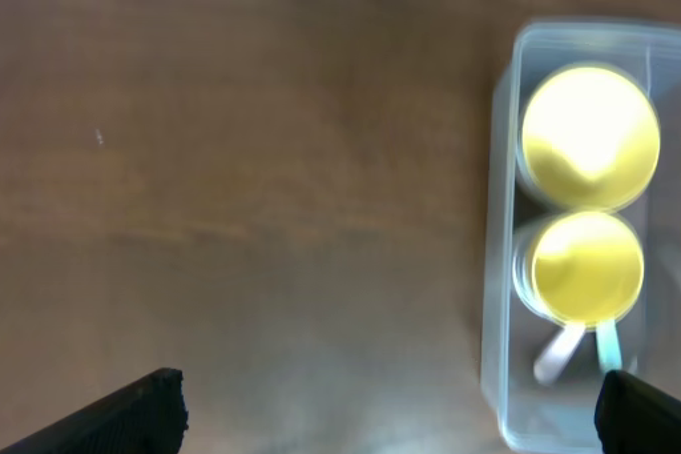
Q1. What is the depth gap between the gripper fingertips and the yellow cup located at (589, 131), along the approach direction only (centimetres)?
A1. The approach-axis offset between the TCP and the yellow cup located at (589, 131) is 31.8 cm.

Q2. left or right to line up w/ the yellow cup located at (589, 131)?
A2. For alignment with the yellow cup located at (589, 131), the direction of travel is right.

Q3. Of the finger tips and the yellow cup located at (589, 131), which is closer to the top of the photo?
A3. The yellow cup located at (589, 131) is nearer the top of the photo than the finger tips.

